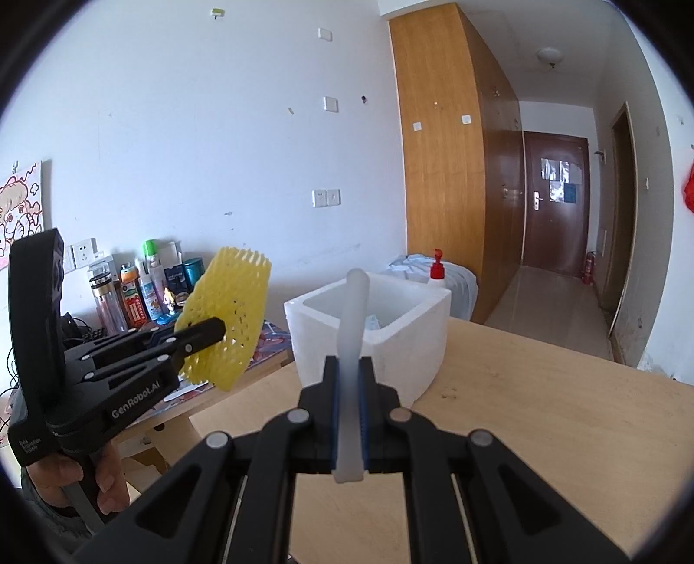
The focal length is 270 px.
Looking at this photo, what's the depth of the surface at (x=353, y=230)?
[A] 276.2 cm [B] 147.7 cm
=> [B] 147.7 cm
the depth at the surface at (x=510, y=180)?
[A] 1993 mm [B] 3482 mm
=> [A] 1993 mm
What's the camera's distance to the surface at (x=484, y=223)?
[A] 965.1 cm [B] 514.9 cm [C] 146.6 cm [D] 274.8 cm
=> [C] 146.6 cm
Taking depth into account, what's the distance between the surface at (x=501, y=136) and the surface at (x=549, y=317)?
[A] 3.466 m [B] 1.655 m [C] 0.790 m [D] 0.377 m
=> [B] 1.655 m
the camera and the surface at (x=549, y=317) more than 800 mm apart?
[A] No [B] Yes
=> [B] Yes
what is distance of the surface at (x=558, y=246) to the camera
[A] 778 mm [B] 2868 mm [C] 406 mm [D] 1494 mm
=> [B] 2868 mm
